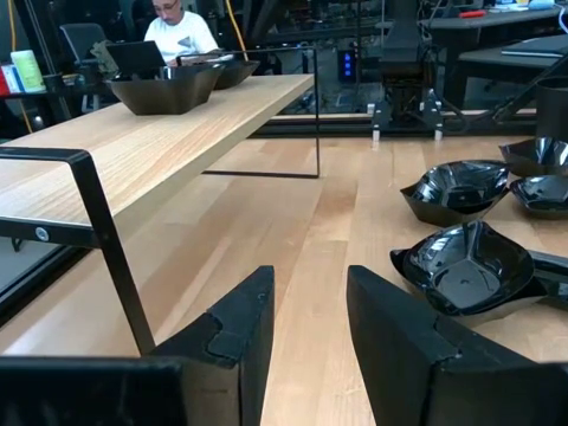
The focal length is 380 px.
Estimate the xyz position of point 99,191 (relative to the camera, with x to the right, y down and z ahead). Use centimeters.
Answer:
(-8.0, -0.9, 16.5)

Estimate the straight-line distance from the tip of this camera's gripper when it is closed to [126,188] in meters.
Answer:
0.138

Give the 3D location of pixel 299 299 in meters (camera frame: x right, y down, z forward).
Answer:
(0.013, 0.074, 0.328)

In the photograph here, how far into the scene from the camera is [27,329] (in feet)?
1.064

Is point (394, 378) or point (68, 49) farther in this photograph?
point (68, 49)

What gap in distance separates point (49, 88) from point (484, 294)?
8.705 feet

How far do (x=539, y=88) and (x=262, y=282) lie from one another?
1.917 feet

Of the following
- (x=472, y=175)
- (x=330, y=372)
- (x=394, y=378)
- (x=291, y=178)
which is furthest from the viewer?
(x=291, y=178)

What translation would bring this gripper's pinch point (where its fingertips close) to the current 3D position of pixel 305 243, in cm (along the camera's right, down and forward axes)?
(1.5, 1.2, 30.0)

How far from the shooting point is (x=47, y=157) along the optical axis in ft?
0.522

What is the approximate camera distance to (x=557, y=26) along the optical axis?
1123 millimetres

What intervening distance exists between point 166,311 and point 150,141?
14.6 cm

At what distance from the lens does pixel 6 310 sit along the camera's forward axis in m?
0.349

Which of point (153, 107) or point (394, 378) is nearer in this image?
point (394, 378)

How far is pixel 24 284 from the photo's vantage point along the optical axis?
0.370 metres

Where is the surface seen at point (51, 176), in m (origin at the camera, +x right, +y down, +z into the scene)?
(-0.144, -0.022, 0.234)

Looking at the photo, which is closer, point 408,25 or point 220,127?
point 220,127

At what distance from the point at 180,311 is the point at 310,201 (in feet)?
0.766

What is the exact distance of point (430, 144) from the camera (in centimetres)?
66.1

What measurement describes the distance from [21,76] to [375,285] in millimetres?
2733

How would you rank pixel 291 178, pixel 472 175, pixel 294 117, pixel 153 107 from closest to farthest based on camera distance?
pixel 153 107 → pixel 472 175 → pixel 291 178 → pixel 294 117

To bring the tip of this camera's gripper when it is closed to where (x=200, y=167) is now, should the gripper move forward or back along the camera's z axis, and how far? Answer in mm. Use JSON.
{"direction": "forward", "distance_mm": 139}

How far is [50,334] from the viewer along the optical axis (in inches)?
12.42

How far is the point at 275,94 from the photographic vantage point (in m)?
0.412

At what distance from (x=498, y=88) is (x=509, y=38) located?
18.3 cm

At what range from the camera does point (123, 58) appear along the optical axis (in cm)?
36.2

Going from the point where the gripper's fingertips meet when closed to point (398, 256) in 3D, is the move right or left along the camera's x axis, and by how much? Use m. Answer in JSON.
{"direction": "right", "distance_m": 0.085}
